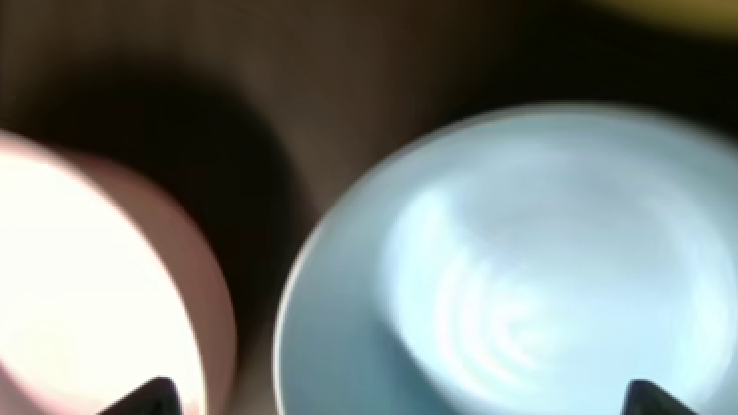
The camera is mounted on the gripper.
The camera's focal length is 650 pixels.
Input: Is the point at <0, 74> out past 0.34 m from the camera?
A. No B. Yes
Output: A. No
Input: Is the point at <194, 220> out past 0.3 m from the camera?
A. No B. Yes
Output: A. No
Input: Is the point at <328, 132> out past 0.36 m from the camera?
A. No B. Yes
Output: A. No
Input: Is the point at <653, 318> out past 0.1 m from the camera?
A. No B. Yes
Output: B. Yes
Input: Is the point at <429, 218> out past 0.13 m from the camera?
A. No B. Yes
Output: B. Yes
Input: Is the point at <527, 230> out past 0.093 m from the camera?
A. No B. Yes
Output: B. Yes
